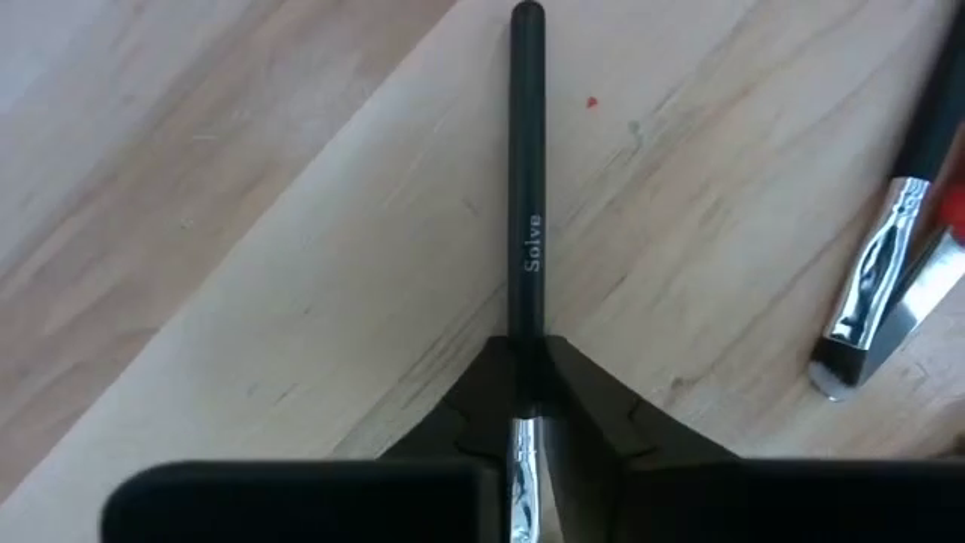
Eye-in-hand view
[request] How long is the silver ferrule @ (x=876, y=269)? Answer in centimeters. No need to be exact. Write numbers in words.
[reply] three centimetres
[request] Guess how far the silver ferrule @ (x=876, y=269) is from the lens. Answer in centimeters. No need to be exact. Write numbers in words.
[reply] nine centimetres
